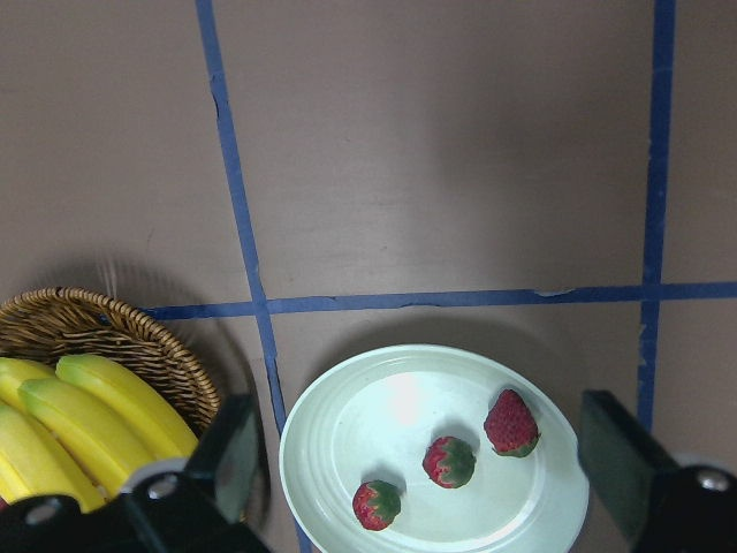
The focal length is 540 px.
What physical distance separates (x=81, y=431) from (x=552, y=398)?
11.27 inches

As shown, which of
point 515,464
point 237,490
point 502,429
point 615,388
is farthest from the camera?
point 515,464

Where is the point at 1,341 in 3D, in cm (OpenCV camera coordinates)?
(-25.8, 4.6, 36.7)

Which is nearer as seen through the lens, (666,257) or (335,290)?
(666,257)

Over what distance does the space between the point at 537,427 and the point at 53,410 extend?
287mm

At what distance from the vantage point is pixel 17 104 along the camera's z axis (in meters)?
0.339

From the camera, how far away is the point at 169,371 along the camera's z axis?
0.371 meters

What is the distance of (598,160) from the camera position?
0.289m

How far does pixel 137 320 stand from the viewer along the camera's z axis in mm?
328

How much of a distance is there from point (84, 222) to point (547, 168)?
0.295 m

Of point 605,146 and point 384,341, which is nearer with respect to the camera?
point 605,146

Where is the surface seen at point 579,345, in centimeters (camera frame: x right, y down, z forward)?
(12.2, 4.2, 32.4)

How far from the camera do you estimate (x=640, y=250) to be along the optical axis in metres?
0.300

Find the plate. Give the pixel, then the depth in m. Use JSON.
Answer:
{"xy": [380, 408], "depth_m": 0.355}

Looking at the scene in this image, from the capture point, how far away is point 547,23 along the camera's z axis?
0.273 metres

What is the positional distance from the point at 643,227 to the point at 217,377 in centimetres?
28.8

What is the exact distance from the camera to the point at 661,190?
0.945ft

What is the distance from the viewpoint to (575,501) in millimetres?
337
